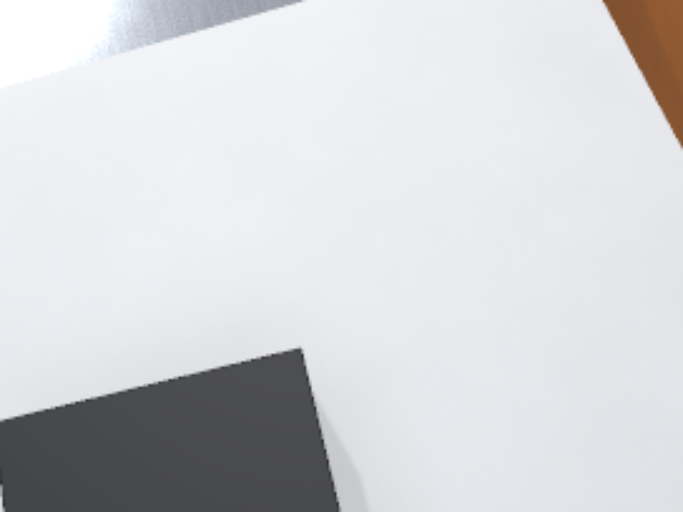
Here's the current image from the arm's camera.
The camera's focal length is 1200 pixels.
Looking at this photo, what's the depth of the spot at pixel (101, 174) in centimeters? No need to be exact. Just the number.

46

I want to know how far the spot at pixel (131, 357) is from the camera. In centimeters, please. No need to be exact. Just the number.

44

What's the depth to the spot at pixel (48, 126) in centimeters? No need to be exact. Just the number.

47

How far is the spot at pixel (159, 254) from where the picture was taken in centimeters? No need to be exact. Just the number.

45

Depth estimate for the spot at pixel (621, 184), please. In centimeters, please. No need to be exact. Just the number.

46

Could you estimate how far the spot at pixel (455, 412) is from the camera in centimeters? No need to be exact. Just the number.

43

